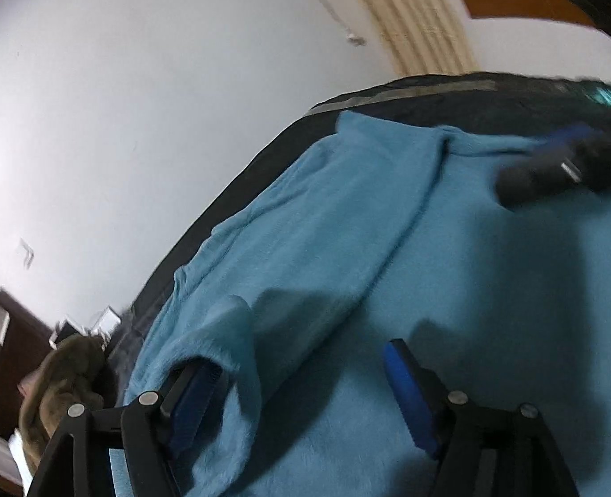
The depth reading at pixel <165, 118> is 0.760 metres.
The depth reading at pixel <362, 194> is 0.224 metres.
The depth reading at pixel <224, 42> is 0.718 metres.
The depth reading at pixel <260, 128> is 0.908 metres.
